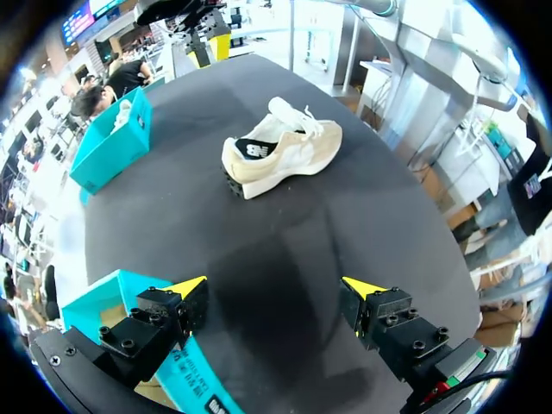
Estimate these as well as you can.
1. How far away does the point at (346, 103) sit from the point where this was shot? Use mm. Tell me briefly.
Its depth is about 1757 mm.
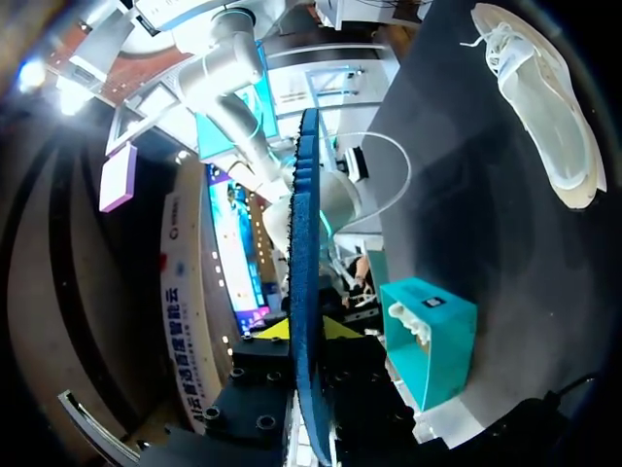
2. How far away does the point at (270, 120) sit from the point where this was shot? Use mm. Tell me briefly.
Its depth is about 1316 mm.
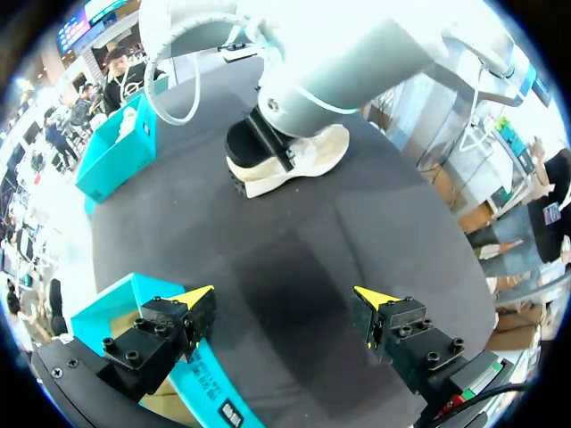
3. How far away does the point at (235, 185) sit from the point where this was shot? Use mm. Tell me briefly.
Its depth is about 403 mm.
